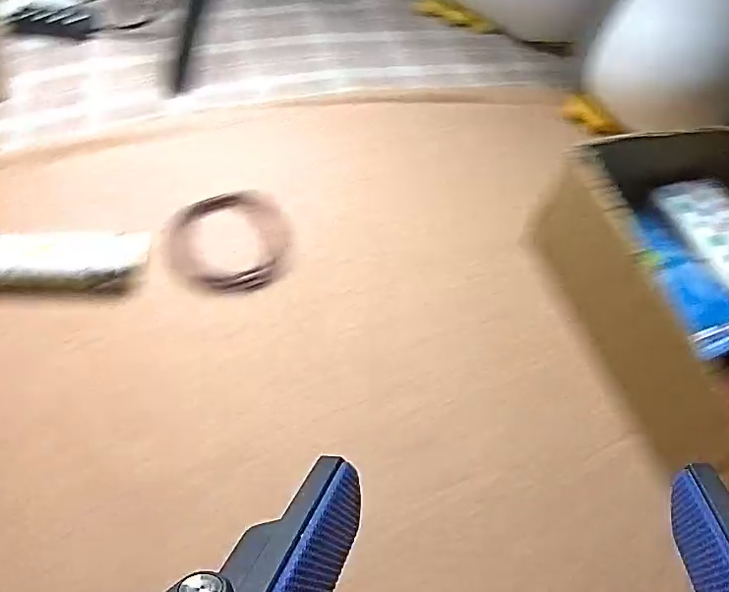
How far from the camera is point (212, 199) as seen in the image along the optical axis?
287 mm

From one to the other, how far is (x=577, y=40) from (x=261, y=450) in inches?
13.06

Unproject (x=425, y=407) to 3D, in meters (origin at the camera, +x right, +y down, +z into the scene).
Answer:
(0.025, 0.046, 0.247)

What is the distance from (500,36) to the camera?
42.0 centimetres

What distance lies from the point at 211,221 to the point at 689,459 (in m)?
0.241

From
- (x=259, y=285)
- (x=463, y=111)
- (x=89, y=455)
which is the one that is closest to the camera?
(x=89, y=455)

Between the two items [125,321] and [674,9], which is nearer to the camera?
[125,321]

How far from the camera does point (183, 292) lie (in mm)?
259

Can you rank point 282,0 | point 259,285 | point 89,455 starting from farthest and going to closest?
1. point 282,0
2. point 259,285
3. point 89,455

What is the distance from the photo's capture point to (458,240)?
0.978 feet

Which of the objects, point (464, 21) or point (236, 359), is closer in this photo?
point (236, 359)

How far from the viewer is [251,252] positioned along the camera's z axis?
0.275 metres

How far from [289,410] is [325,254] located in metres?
0.078

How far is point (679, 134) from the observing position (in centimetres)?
27.7

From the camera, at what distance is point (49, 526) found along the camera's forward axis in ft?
0.643

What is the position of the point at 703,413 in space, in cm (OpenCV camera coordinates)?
(13.2, 4.7, 20.8)

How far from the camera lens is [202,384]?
23.8cm

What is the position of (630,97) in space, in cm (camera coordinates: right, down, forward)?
(15.7, -12.4, 33.1)

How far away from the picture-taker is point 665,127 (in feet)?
1.094

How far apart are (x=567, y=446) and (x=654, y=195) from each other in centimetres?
15.2

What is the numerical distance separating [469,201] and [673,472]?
0.563 feet

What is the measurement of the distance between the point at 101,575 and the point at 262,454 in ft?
0.262

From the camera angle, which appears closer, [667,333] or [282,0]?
[667,333]
